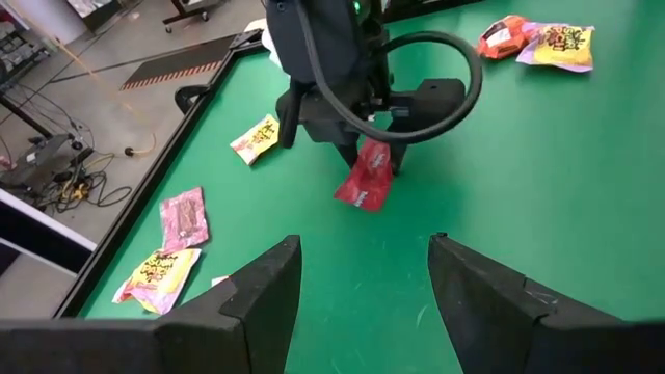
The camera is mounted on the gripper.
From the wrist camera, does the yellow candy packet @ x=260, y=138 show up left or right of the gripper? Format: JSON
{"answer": "left"}

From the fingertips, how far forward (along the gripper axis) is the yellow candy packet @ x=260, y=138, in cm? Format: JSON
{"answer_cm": 39.0}

